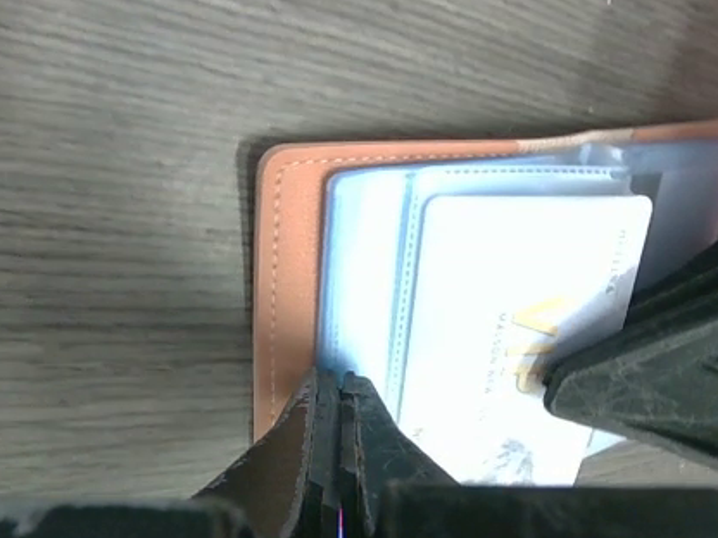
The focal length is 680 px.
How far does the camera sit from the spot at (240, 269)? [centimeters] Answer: 14 centimeters
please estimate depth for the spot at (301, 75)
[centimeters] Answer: 13 centimeters
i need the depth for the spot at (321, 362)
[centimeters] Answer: 15 centimeters
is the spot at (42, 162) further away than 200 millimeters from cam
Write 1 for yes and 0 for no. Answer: 0
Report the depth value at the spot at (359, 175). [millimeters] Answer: 134 millimeters
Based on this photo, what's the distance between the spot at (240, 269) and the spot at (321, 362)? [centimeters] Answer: 3 centimeters
